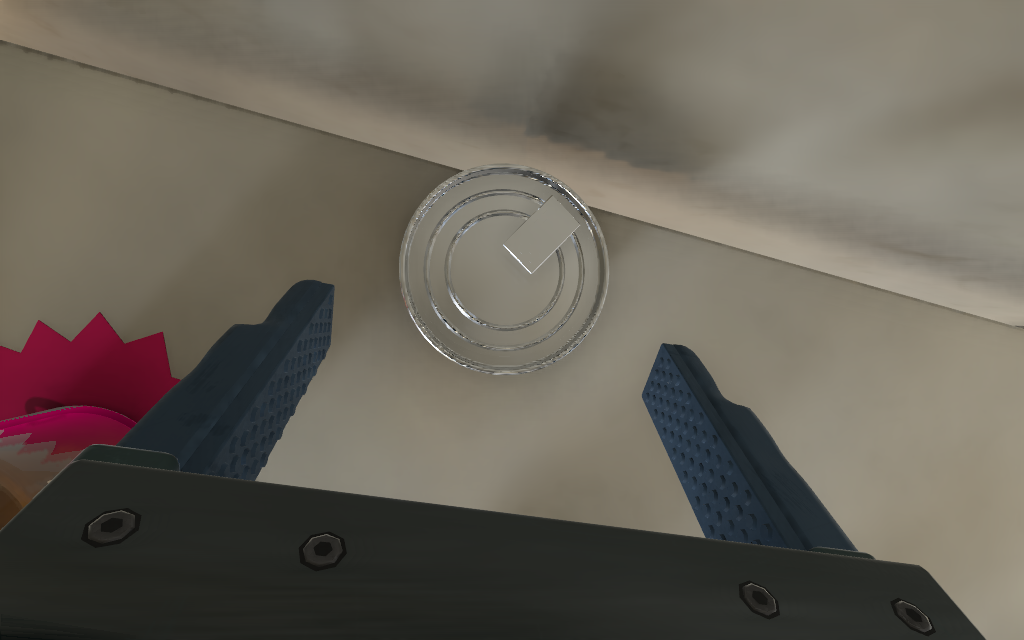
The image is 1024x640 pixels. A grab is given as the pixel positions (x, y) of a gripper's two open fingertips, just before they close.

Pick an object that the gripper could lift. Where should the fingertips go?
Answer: [[425, 182], [565, 367]]

